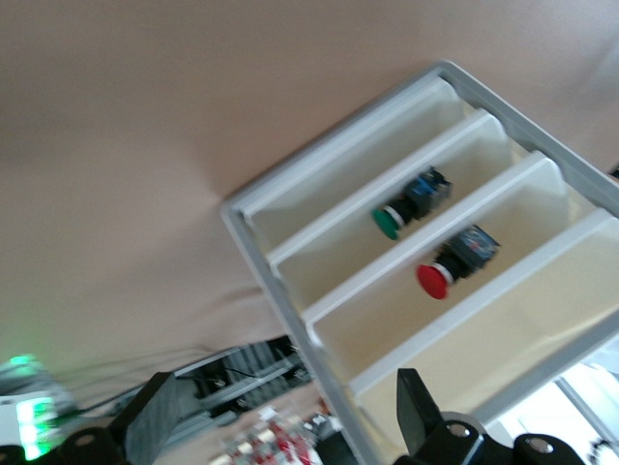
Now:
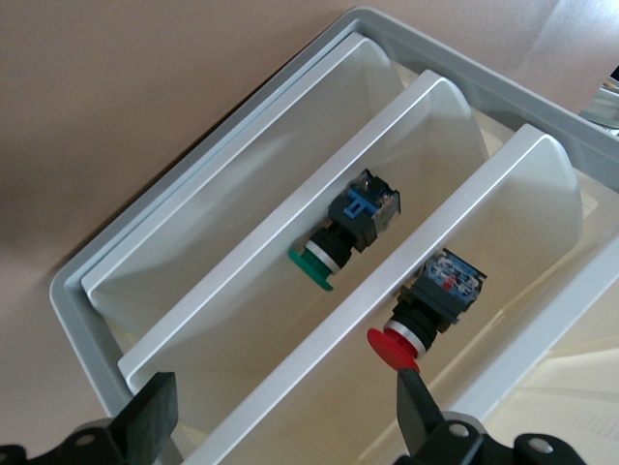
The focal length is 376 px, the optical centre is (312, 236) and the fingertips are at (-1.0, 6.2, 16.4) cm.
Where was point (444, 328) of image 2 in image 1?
[466, 275]
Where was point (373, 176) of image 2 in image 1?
[435, 171]
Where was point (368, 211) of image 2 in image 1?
[428, 192]
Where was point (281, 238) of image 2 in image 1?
[373, 199]
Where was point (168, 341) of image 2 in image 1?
[295, 250]
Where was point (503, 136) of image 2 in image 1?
[523, 156]
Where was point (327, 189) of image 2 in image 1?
[404, 174]
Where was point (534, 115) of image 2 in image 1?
[543, 145]
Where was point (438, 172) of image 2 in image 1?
[480, 175]
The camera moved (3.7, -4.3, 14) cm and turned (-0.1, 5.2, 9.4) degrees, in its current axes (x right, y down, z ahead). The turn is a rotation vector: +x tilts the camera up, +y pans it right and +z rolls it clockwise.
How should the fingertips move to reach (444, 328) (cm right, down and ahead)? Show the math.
Same point in image 1: (466, 275)
Lens distortion: small
With the camera's turn undone = (466, 275) rotated by (0.1, -5.2, -9.4) degrees = (432, 251)
Parallax in y = 251 - 328 = -77 px
Pixels from centre = 251 - 236 = 15 px
Depth = (focal length · move down - pixels from centre · move ahead) / parallax = (376 · (-4.3) - 15 · 14) / (-77) = (-1616.8 - 210) / (-77) = -1826.8 / (-77) = 23.7 cm
Right of the camera = (x - centre x) · depth / focal length = (444 - 312) · 23.7 / 376 = 8.3 cm
Down from the camera = (y - centre y) · depth / focal length = (328 - 236) · 23.7 / 376 = 5.8 cm
From the fingertips = (right, down, depth) - fingertips = (8.3, 5.8, 23.7) - (-1.0, 6.2, 16.4) = (9.3, -0.4, 7.3) cm
Between the fingers? no
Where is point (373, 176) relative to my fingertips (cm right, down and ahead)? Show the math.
Same point in image 1: (435, 171)
Lens distortion: small
With the camera's turn undone = (435, 171) rotated by (0.1, -5.2, -9.4) degrees = (386, 156)
Parallax in y = 156 - 176 = -20 px
Pixels from centre = 156 - 236 = -80 px
Depth = (focal length · move down - pixels from centre · move ahead) / parallax = (376 · (-4.3) - (-80) · 14) / (-20) = (-1616.8 - (-1120)) / (-20) = -496.8 / (-20) = 24.8 cm
Right of the camera = (x - centre x) · depth / focal length = (373 - 312) · 24.8 / 376 = 4.0 cm
Down from the camera = (y - centre y) · depth / focal length = (176 - 236) · 24.8 / 376 = -4.0 cm
From the fingertips = (right, down, depth) - fingertips = (4.0, -4.0, 24.8) - (-1.0, 6.2, 16.4) = (5.0, -10.2, 8.4) cm
Between the fingers? no
